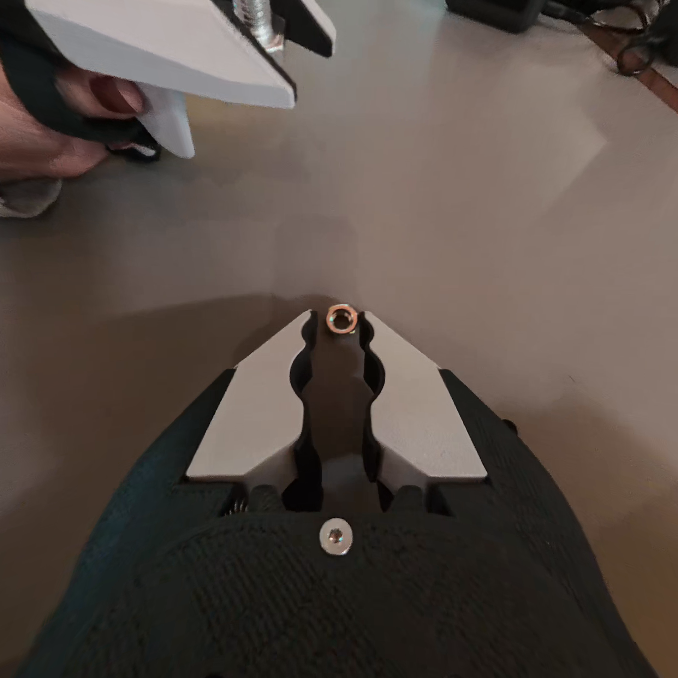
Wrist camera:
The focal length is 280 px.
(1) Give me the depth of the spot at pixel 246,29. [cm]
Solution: approx. 7.4 cm
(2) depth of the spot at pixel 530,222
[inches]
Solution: approx. 7.0 in
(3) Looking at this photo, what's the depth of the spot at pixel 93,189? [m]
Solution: approx. 0.179 m
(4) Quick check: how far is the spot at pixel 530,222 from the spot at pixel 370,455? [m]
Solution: approx. 0.183 m
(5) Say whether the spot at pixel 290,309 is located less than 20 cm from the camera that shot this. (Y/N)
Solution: Y
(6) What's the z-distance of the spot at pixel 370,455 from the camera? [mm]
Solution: approx. 74 mm
